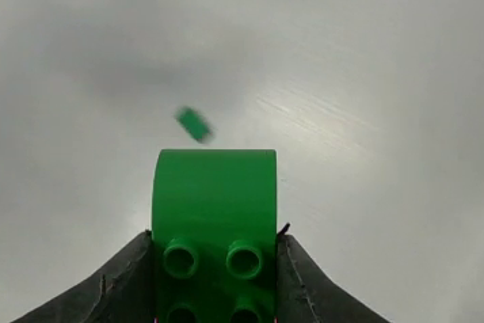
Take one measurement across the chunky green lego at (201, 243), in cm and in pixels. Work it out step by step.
True span ≈ 3.0 cm
Opposite edges: (153, 243), (274, 243)
Apparent span = 274 − 153 = 121 px
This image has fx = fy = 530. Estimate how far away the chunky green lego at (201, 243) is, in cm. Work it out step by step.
Depth = focal length × true span / apparent span = 530 × 3.0 / 121 = 13.1 cm
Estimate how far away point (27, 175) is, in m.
0.579
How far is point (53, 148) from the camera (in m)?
0.568
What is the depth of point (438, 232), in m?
0.396
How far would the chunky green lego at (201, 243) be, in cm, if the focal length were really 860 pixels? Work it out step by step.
Depth = focal length × true span / apparent span = 860 × 3.0 / 121 = 21.3 cm
